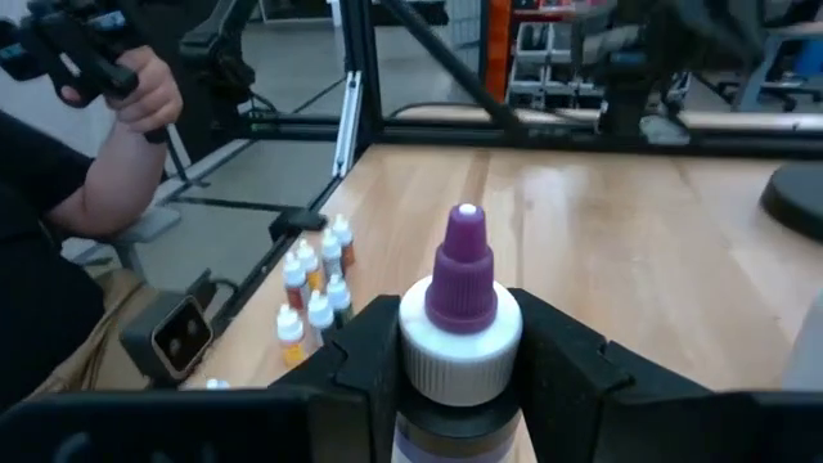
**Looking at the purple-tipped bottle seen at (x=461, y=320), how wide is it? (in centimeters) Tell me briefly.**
The width across the purple-tipped bottle seen at (x=461, y=320) works out to 2.6 centimeters.

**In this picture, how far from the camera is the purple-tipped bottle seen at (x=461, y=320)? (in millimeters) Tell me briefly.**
The z-distance from the camera to the purple-tipped bottle seen at (x=461, y=320) is 82 millimeters.

